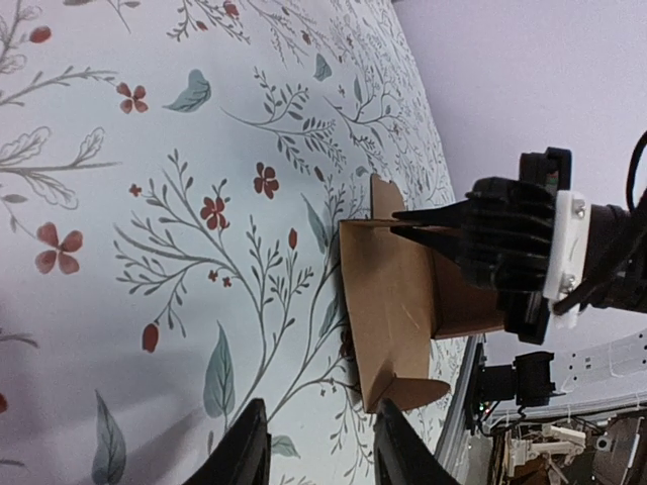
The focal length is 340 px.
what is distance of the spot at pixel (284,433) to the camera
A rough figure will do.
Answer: 5 in
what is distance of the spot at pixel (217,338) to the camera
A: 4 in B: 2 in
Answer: A
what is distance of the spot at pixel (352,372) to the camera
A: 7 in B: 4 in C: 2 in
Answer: A
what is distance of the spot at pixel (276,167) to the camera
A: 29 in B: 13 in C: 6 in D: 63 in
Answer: C
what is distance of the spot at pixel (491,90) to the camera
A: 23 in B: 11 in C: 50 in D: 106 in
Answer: A
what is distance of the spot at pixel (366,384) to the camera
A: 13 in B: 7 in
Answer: B
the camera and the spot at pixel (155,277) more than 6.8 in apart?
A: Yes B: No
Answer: B
